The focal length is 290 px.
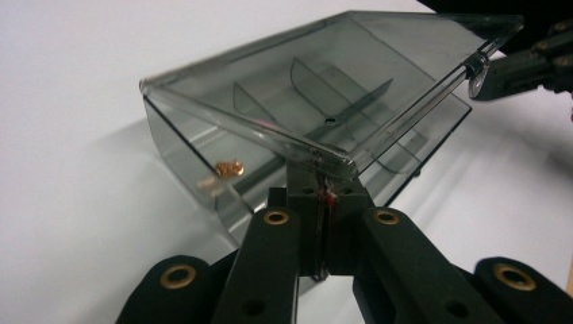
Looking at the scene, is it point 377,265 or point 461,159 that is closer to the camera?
point 377,265

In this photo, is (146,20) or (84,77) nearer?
(84,77)

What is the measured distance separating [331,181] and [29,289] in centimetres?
14.1

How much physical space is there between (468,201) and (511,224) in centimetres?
3.5

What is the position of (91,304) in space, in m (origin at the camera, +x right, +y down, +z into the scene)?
(-0.086, 0.063, 0.128)

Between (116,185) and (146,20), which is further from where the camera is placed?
(146,20)

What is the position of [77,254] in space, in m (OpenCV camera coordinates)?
(-0.099, 0.044, 0.138)

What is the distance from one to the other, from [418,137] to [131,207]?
218 millimetres

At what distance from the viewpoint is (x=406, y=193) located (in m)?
0.21

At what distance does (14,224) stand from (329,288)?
6.27 inches

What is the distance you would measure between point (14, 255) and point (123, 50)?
161mm

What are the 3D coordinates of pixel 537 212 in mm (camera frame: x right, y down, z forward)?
(200, 41, 231)

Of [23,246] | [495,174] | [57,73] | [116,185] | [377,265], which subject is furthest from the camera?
[495,174]

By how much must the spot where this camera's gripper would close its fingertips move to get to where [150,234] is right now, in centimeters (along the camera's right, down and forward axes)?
(-8.1, 3.1, 3.9)

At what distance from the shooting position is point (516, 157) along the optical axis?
0.879 ft

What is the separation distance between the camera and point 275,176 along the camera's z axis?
0.19 metres

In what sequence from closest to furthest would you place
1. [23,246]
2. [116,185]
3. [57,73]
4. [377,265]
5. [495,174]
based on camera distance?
[377,265]
[23,246]
[116,185]
[57,73]
[495,174]

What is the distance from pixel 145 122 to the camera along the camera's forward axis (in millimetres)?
192

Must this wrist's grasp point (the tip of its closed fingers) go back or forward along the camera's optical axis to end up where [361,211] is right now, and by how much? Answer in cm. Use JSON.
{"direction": "back", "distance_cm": 3.6}

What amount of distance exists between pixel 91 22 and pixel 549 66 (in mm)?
335

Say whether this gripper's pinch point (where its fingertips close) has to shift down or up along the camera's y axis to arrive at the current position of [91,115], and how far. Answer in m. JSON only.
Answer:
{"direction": "up", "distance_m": 0.036}

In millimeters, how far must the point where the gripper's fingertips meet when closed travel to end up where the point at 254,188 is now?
72

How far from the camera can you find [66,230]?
0.14m

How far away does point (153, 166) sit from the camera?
0.17 metres

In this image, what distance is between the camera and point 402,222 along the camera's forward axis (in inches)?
2.75

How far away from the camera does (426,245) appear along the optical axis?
0.06 metres

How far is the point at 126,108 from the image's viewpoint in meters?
0.20
